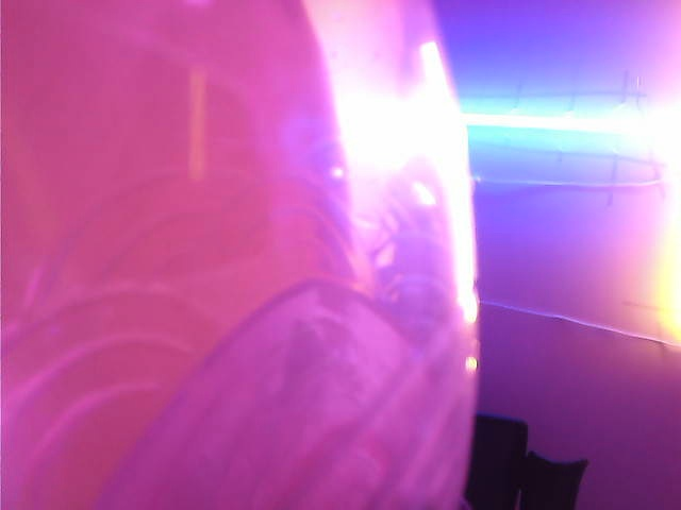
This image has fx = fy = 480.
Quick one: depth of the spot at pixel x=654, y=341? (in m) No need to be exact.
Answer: It's about 1.5 m away.
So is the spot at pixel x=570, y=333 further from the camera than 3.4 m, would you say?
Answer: nope
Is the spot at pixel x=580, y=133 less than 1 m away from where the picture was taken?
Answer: nope
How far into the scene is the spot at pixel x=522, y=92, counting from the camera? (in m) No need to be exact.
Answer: Around 1.6 m.
